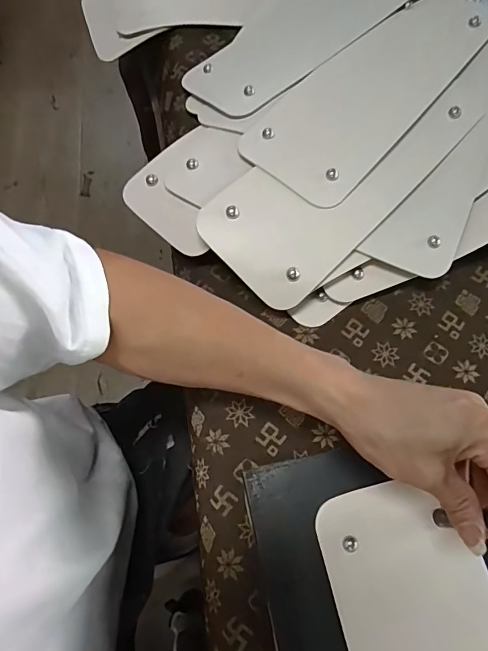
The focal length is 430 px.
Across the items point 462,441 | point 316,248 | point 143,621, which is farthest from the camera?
point 143,621

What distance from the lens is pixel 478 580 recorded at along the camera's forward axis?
311mm

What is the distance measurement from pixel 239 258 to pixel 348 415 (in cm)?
17.5

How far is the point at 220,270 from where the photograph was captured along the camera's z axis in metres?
0.417

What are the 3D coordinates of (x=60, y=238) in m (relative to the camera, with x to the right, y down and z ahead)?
(-0.126, -0.059, 0.298)

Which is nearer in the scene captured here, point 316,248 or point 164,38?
point 316,248

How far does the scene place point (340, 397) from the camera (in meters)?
0.285

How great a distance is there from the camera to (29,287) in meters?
0.240

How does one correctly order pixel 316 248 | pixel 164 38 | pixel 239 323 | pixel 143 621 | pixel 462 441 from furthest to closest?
pixel 143 621 > pixel 164 38 > pixel 316 248 > pixel 239 323 > pixel 462 441

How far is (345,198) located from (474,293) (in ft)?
0.522

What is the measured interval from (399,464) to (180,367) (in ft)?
0.528

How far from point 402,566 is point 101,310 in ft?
0.968

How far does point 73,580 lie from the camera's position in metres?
0.275

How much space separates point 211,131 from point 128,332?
0.255 meters

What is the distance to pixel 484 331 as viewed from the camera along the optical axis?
1.323 feet

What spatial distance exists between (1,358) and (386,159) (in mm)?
365

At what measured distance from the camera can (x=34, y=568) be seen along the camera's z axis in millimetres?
233

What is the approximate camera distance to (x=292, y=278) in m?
0.381

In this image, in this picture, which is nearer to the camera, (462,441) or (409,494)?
(462,441)

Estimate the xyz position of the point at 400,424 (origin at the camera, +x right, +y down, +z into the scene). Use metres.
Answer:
(0.101, 0.064, 0.270)

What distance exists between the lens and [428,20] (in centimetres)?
46.2

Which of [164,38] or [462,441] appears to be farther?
[164,38]

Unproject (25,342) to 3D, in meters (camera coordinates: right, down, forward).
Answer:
(-0.139, 0.011, 0.274)
